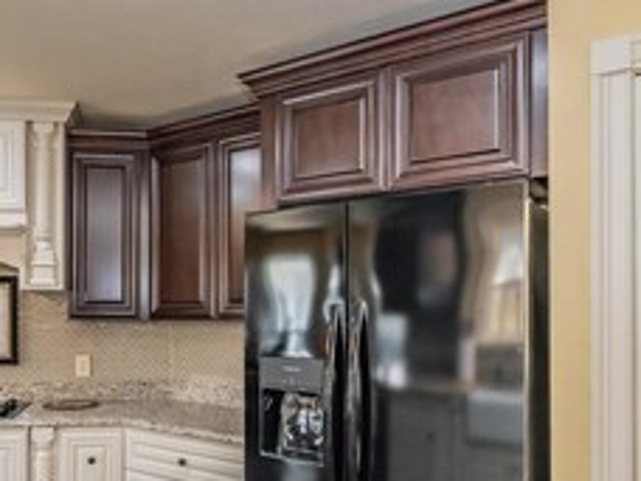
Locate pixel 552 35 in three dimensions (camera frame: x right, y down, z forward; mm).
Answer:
(603, -537, 2118)

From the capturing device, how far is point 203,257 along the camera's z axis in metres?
3.52

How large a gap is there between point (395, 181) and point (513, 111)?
1.29 ft

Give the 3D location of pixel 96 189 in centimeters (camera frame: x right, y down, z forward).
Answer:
(-120, -25, 365)

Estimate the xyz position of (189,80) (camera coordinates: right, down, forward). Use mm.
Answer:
(-603, -690, 3176)

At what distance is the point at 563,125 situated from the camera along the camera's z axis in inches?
81.9

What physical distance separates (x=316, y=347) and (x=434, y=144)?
72cm

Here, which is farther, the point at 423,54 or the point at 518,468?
the point at 423,54

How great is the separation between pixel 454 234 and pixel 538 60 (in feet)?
1.80

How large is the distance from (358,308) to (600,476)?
0.79 m

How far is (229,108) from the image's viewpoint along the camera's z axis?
3.61m

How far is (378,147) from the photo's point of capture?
240 cm

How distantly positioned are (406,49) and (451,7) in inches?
10.8

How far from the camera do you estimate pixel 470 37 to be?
2.27 metres

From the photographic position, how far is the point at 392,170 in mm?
2364

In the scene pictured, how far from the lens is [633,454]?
1.90 m

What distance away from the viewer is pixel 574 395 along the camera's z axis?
198 cm

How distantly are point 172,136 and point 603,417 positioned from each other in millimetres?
2483

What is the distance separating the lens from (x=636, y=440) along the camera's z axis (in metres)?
1.90
